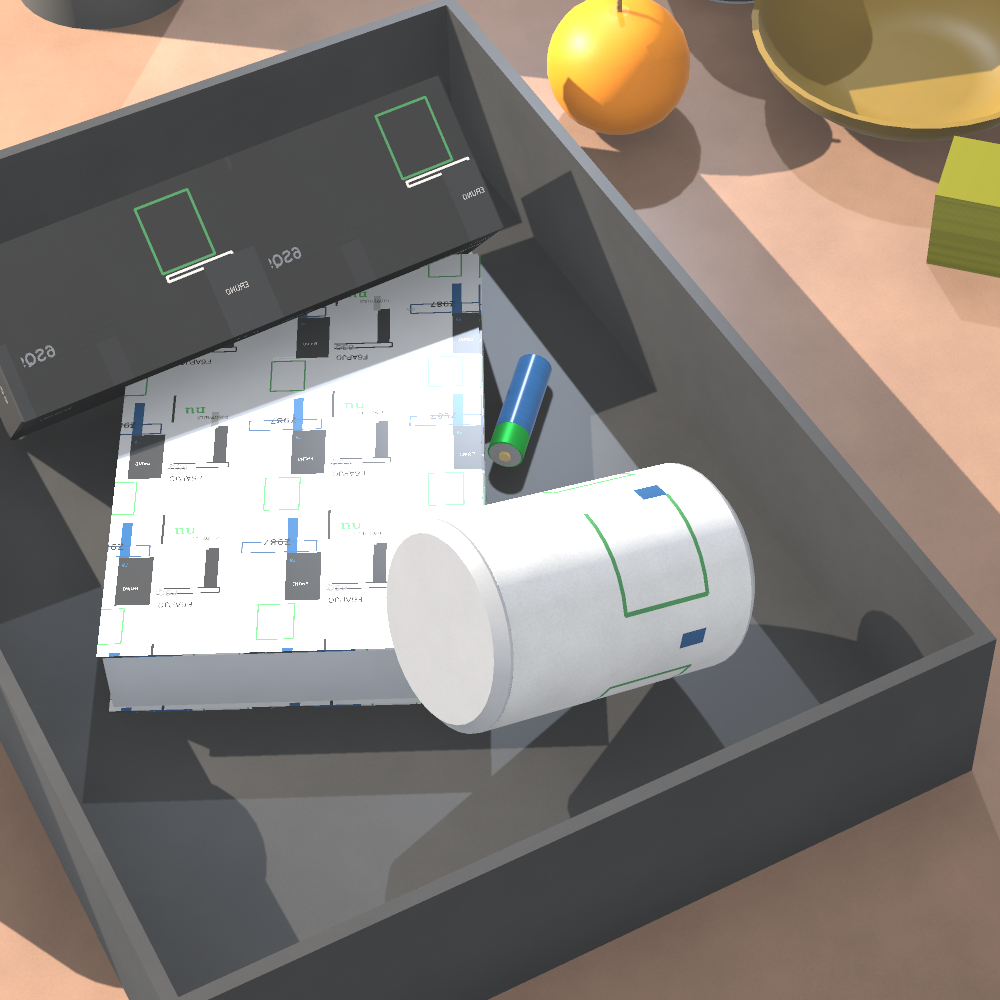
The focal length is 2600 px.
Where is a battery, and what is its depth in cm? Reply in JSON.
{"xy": [519, 410], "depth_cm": 102.4}
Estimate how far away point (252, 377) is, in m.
1.013
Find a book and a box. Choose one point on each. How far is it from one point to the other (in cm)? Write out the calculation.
Book: pixel (291, 500), depth: about 97.0 cm
Box: pixel (233, 251), depth: about 100.1 cm
Gap across the image: about 9.9 cm
Depth gap = 100.1 - 97.0 = 3.1 cm
Straight-line distance = sqrt(gap across the image^2 + depth gap^2) = sqrt(9.9^2 + 3.1^2) = 10.4 cm
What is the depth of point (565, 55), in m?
1.126
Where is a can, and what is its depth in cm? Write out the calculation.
Position in the image: (568, 595)
Opposite edges: (392, 641), (750, 551)
Size in the image = sqrt((750 - 392)^2 + (641 - 551)^2) = 369 px
Physical size: about 12.7 cm
Distance = focal length * physical size / size in the image = 2600 * 12.7 / 369 = 89.5 cm
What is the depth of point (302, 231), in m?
1.009
